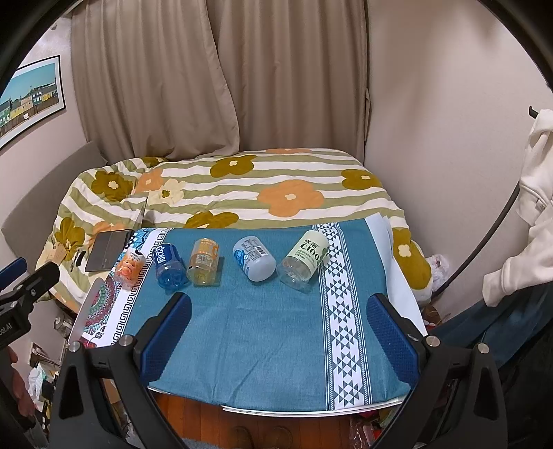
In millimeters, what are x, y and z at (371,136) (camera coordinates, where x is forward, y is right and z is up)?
(1241, 645, 682)

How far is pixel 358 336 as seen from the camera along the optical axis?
1.032ft

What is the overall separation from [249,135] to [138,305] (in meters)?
1.37

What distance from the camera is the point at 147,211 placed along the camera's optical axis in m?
0.93

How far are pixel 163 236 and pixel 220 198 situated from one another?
49.2cm

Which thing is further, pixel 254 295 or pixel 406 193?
pixel 406 193

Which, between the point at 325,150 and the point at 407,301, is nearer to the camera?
the point at 407,301

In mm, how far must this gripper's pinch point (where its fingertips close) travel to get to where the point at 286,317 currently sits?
251

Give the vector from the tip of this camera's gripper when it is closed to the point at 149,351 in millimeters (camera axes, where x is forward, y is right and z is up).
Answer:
(-67, -51, -8)

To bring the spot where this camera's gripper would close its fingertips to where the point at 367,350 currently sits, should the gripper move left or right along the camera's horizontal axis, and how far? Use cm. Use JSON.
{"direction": "right", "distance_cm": 15.0}

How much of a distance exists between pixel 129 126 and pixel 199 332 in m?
1.64

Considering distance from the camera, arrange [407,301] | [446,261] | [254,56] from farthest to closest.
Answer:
[254,56]
[446,261]
[407,301]

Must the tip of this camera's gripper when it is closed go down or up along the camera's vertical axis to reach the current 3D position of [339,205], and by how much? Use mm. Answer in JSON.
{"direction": "up", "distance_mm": 165}

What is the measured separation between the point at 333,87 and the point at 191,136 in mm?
1067

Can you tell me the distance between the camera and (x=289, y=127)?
1.38 metres

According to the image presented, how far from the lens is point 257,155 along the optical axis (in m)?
1.25

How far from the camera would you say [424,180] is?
0.80 meters

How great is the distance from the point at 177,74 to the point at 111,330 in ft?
4.83

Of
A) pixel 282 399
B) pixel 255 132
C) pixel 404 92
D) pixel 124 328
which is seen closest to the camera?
pixel 282 399

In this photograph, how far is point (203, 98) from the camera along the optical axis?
1127mm

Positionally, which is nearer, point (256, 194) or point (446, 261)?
point (446, 261)

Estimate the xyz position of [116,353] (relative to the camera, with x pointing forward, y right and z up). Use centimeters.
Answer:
(5.4, -6.2, -4.5)

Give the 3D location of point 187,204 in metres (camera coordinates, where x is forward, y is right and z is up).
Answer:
(0.975, -0.441, 0.153)

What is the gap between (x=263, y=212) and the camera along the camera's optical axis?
0.88 meters

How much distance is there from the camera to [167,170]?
1211 mm

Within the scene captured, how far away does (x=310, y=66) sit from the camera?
1.06 metres

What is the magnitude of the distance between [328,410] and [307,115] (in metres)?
1.57
